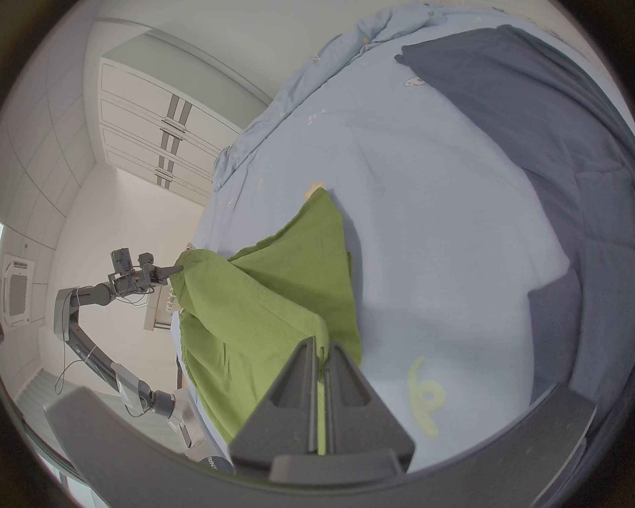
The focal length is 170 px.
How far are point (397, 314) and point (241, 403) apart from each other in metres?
0.236

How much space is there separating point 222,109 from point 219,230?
1.132 metres

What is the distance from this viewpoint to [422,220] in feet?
0.369

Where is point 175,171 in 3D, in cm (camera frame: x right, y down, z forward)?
(-156.4, -91.5, 145.2)

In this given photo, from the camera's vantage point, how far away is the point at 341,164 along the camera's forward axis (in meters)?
0.198

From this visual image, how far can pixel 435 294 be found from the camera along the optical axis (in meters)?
0.093

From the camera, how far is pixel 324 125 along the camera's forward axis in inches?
10.56

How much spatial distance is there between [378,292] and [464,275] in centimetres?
5.9

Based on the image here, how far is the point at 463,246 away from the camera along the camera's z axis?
88mm

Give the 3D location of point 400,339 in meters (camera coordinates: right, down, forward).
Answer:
(0.054, 0.055, 0.098)

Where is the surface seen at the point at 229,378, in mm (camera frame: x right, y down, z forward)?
(-133, 187, 207)

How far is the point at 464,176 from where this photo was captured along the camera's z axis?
0.097m

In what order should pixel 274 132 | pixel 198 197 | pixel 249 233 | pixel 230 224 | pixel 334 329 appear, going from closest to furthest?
pixel 334 329, pixel 249 233, pixel 230 224, pixel 274 132, pixel 198 197

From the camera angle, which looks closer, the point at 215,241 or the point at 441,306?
the point at 441,306

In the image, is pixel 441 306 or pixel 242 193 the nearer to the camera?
pixel 441 306

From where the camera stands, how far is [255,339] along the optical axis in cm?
15.7

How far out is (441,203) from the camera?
10.6 cm

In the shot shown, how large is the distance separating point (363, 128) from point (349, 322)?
0.230 m

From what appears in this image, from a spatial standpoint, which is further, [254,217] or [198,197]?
[198,197]

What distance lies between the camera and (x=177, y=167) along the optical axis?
1.393m

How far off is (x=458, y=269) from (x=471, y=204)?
47mm

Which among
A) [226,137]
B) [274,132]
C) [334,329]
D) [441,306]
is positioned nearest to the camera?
[441,306]

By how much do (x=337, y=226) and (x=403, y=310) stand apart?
0.089m
